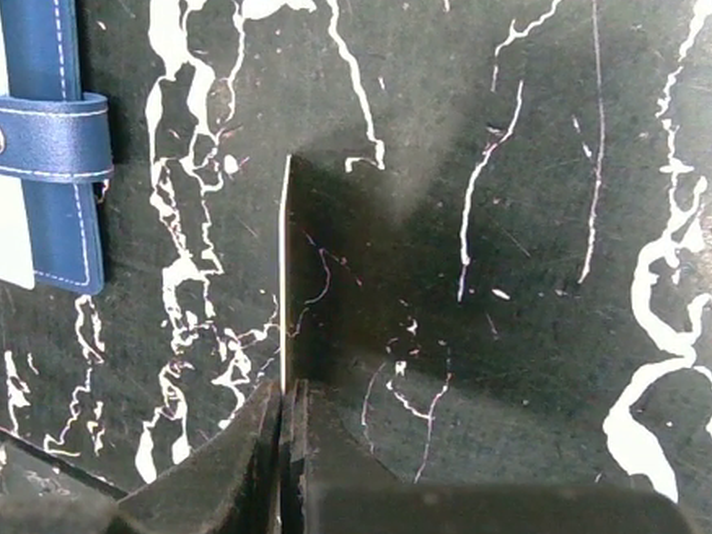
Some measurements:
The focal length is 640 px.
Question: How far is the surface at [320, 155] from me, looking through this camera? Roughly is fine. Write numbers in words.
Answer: seven inches

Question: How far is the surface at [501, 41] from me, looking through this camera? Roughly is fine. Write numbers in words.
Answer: six inches

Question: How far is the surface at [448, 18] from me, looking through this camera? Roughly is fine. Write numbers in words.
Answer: six inches

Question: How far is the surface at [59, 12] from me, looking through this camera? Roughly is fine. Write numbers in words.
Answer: seven inches

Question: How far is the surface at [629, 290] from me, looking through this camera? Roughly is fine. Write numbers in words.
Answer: six inches

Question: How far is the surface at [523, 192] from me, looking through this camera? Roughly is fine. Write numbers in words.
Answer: six inches

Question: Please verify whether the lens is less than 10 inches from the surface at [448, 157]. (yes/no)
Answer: yes

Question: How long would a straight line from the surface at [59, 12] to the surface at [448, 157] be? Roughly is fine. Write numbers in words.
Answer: four inches

